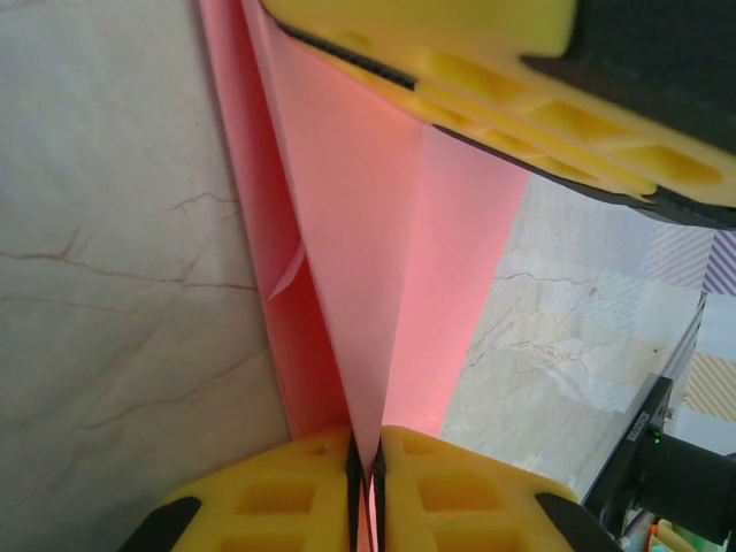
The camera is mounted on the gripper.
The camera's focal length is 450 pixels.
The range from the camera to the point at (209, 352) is 67 millimetres.
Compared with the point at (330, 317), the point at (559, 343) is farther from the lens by 102 millimetres.
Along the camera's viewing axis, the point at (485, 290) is 127 millimetres out.
